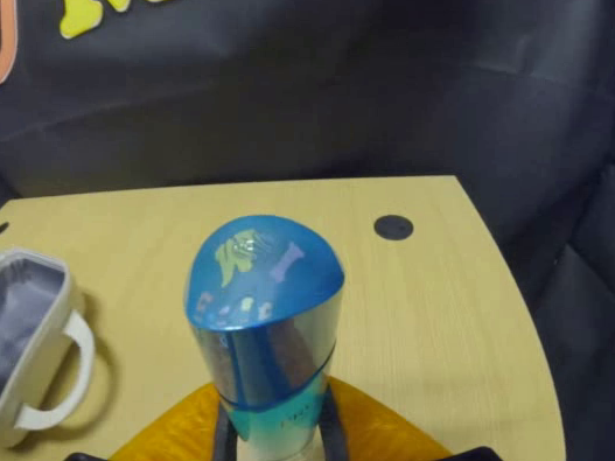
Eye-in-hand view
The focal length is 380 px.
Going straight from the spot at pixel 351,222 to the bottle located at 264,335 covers 47 centimetres.
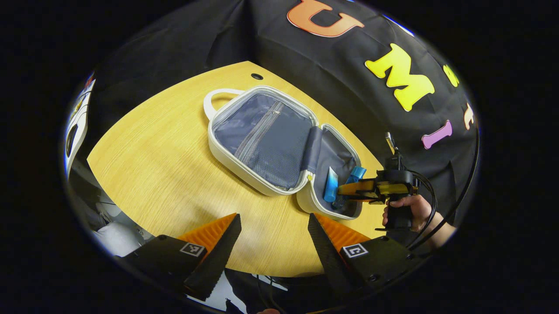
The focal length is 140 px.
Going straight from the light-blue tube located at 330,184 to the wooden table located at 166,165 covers 38 centimetres.
